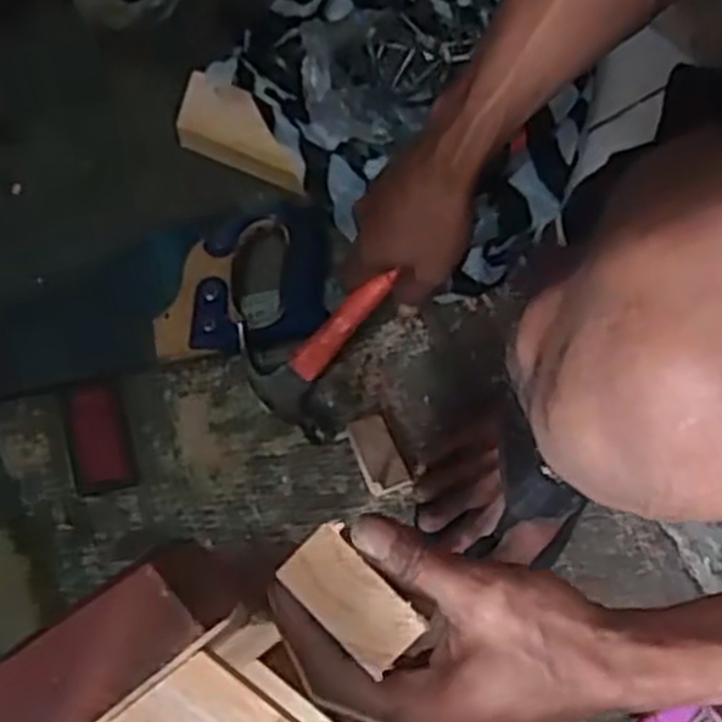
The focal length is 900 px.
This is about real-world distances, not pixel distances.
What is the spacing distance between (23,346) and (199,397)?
0.462 ft

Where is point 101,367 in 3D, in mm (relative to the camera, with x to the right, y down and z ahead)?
(-197, 7, 690)

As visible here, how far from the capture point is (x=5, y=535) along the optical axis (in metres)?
0.638

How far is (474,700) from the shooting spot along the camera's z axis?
0.337 meters

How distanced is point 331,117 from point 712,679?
0.482 meters

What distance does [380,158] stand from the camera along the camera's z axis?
703 millimetres

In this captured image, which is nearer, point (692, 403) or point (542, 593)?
point (692, 403)

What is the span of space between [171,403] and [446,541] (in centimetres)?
23.0

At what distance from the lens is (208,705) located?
31.3cm

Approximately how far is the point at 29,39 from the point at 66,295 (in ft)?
0.734

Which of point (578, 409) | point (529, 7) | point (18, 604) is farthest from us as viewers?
point (18, 604)

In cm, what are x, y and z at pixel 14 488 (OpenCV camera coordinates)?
(-25.2, 9.5, 65.0)

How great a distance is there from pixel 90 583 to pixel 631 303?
1.651 feet

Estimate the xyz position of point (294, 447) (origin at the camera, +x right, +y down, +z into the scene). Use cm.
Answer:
(-4.9, 6.6, 66.5)

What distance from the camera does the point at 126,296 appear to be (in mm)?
714

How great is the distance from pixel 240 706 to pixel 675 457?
0.178 m

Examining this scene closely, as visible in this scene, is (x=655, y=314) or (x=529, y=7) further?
(x=529, y=7)

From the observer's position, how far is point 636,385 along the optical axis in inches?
9.27

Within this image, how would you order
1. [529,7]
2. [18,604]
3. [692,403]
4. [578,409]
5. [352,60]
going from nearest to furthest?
[692,403] → [578,409] → [529,7] → [18,604] → [352,60]

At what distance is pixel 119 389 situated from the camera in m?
0.680

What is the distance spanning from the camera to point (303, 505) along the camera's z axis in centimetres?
64.7

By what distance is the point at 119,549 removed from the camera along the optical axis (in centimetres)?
63.7

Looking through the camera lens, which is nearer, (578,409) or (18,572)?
(578,409)
